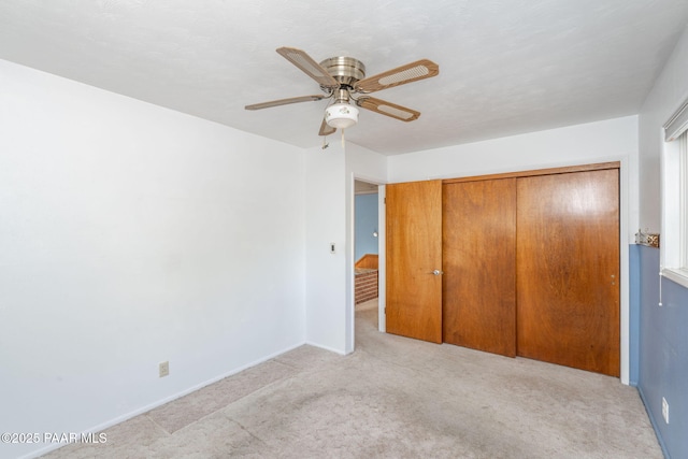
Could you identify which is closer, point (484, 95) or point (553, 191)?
point (484, 95)

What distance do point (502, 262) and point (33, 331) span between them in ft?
12.8

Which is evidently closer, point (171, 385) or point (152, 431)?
point (152, 431)

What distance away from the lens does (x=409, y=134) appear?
3.27 m

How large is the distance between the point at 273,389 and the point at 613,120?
3767mm

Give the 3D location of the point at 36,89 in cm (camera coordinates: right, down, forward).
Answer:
(-187, -85, 197)

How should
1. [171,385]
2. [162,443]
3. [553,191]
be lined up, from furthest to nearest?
[553,191]
[171,385]
[162,443]

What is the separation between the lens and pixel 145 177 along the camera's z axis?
2482 mm

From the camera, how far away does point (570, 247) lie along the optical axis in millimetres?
3133

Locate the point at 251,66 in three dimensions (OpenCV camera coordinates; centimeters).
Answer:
(-54, -95, 190)

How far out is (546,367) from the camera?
3162 millimetres

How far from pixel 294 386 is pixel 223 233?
1502 millimetres

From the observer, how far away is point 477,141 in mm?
3561

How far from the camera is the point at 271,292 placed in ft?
11.4

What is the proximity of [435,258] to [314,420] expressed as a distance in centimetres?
224

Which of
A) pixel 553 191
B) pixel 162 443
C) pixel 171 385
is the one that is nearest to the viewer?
pixel 162 443

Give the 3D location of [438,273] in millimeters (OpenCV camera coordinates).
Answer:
(1103, 517, 3814)

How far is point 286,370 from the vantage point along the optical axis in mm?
3148

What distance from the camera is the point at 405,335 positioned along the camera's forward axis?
4.07m

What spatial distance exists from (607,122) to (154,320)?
164 inches

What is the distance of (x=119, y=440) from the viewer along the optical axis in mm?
2121

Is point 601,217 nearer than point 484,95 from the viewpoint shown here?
No

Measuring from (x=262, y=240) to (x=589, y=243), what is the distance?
3158 millimetres
